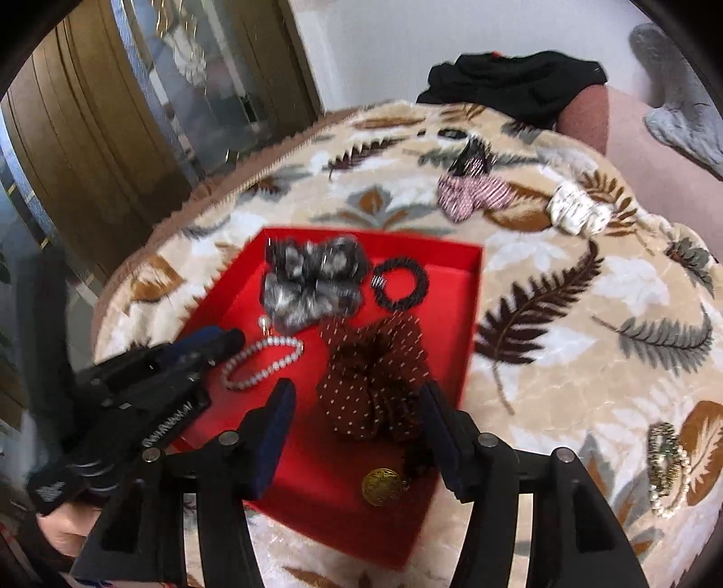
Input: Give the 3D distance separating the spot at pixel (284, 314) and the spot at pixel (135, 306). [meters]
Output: 0.235 m
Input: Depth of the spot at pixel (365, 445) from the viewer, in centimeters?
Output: 16.3 cm
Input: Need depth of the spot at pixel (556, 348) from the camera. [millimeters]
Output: 179 mm
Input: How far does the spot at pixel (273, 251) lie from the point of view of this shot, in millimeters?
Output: 226 mm
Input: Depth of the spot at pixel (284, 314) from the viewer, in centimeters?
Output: 21.7 cm
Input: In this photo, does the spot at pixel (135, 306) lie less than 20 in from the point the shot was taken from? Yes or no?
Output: Yes
